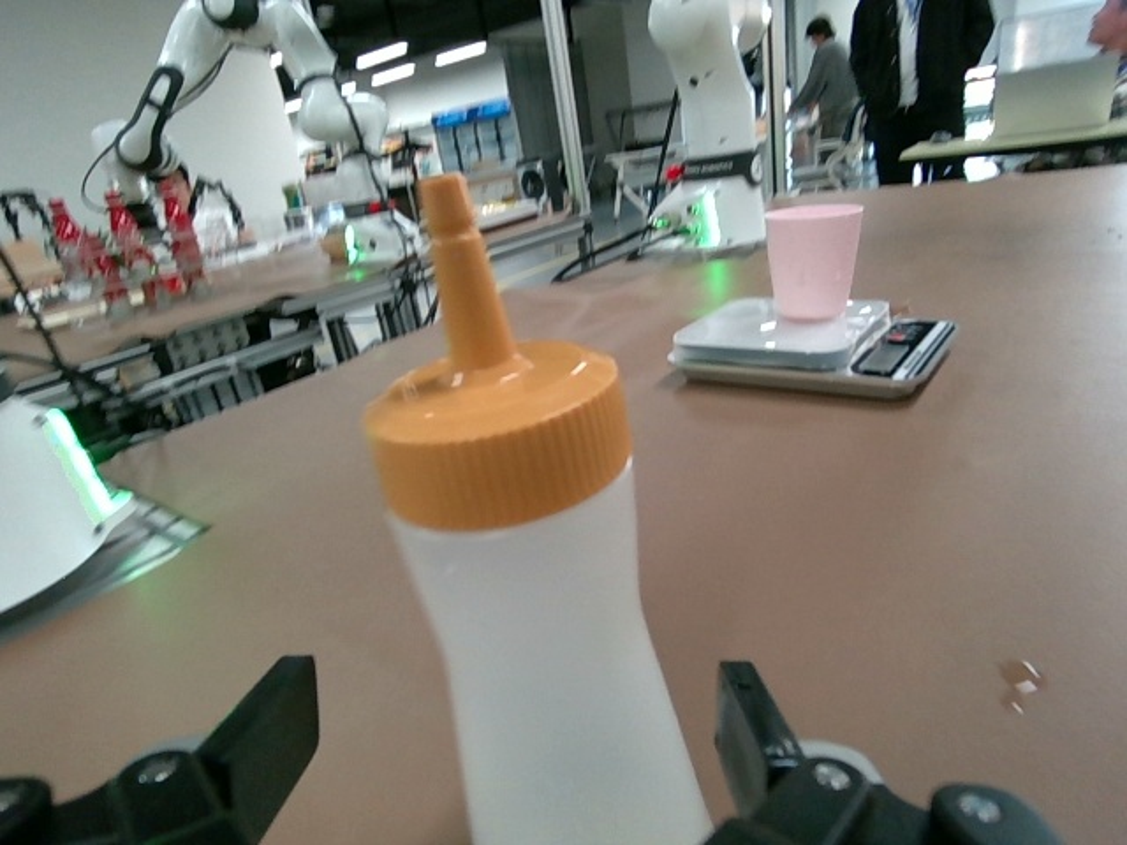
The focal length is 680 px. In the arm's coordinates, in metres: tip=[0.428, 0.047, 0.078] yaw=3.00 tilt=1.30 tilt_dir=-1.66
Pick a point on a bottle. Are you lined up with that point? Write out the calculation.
Bottle: pixel (529, 601)
Spot straight below the gripper: (523, 673)
Offset right in the image ≈ 0.007 m
Offset up in the image ≈ -0.003 m
Image right, in the arm's axes = (cos(yaw), sin(yaw)) = (cos(3.00), sin(3.00)) = (-0.990, 0.141)
Image up, in the arm's axes = (-sin(yaw), cos(yaw)) = (-0.141, -0.990)
Move = offset right · image right + offset up · image up = 0.007 · (-0.990, 0.141) + (-0.003) · (-0.141, -0.990) = (-0.007, 0.004) m
Target = tip + move = (0.428, 0.047) + (-0.007, 0.004) = (0.421, 0.051) m
Length of the move = √((-0.007)² + 0.004²) = 0.008 m
Lined up (within 0.02 m)? 0.008 < 0.02, so yes
